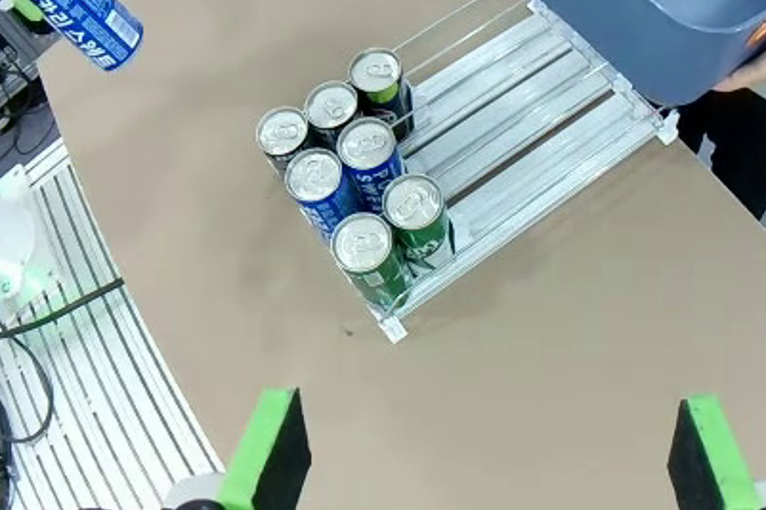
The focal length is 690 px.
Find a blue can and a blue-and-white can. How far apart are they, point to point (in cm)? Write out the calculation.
Blue can: pixel (79, 4), depth: about 45.1 cm
Blue-and-white can: pixel (367, 148), depth: about 59.5 cm
Difference in the image plane: about 23.4 cm
Depth difference = 59.5 - 45.1 = 14.4 cm
Distance = sqrt(difference in the image plane^2 + depth difference^2) = sqrt(23.4^2 + 14.4^2) = 27.5 cm
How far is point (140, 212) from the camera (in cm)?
74.4
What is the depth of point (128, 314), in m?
0.833
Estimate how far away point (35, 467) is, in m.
0.757
